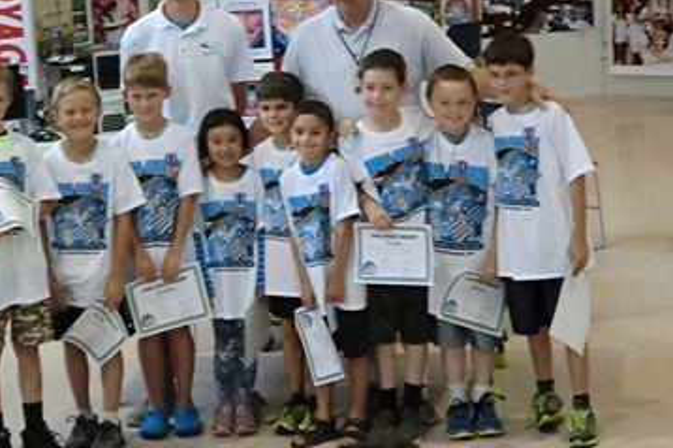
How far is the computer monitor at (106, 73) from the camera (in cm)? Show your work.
Endpoints: (106, 51), (106, 90)
Actual size ~ 22.7 cm
Apparent size = 90 - 51 = 39 px
Focal length ~ 1720 px
Distance from the camera = focal length * actual size / apparent size = 1720 * 22.7 / 39 = 1001.1 cm
